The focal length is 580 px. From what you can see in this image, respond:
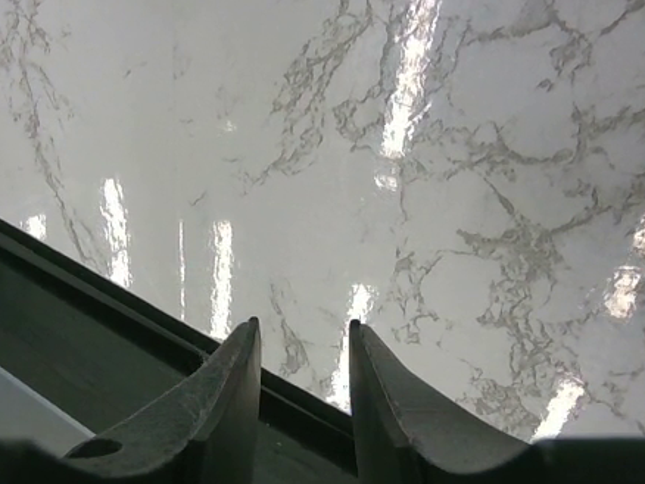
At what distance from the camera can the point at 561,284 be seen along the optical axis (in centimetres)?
18.7

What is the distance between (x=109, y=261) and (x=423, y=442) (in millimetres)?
274

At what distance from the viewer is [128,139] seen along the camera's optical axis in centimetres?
26.4

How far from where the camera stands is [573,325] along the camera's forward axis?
0.19 meters

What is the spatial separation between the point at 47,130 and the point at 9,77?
1.28 inches

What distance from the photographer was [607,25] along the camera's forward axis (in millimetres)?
151

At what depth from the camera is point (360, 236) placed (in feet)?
0.72

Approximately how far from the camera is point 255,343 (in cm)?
13.6

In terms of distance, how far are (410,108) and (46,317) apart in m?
0.30

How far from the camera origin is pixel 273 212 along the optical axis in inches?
9.35

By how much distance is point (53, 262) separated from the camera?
352 millimetres

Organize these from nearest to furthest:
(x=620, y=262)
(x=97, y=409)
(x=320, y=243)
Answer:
1. (x=620, y=262)
2. (x=320, y=243)
3. (x=97, y=409)

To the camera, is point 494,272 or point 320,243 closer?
point 494,272

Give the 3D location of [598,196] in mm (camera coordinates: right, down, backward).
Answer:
(81, -13, -170)

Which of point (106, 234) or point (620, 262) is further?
point (106, 234)

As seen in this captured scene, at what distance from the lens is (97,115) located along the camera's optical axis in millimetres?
269

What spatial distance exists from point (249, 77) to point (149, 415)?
154mm

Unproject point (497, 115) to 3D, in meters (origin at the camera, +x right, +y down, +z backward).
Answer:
(0.052, -0.038, -0.175)

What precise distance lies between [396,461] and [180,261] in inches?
8.94

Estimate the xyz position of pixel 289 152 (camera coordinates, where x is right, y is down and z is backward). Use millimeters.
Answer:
(-13, -34, -221)

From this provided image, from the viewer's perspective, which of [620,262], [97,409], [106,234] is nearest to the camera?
[620,262]

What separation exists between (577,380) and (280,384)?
142mm

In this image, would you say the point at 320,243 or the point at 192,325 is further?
the point at 192,325
